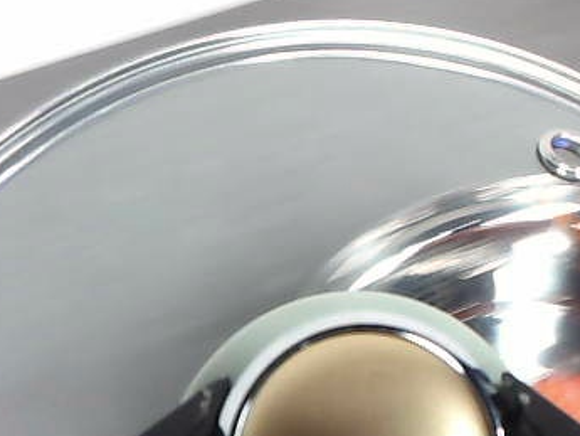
<question>How far away does point <518, 414> sit from the point where this was shot? Measure in millimeters. Number only.</question>
<answer>109</answer>
<question>Guess how far point <239, 369> is from the lens. Measure in millimeters. Number only.</question>
<answer>116</answer>
<question>Estimate the extra distance from the camera to point <19, 34> compared with point <565, 90>. Measure in millimeters. Number only.</question>
<answer>541</answer>
<question>What's the depth of point <152, 27> in this frame? Measure in millimeters. Number only.</question>
<answer>771</answer>
<question>What depth does the camera see point <306, 319> at? Measure in millimeters. Number only.</question>
<answer>115</answer>
<question>Point <409, 379> is less than 240 millimeters from camera, true? Return a boolean.</question>
<answer>true</answer>
<question>Roughly how far is point <565, 90> from point <239, 369> in the actual scene? Measure in millimeters. Number only.</question>
<answer>127</answer>
<question>Point <19, 34> to point <518, 414>, how far? Measure in millimeters. Number only.</question>
<answer>716</answer>
